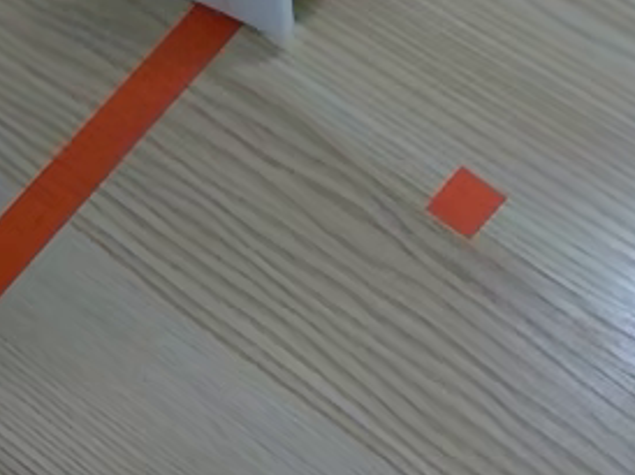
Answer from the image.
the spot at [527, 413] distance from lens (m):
0.279
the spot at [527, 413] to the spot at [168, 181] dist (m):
0.144
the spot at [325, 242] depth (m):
0.305
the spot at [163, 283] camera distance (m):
0.305
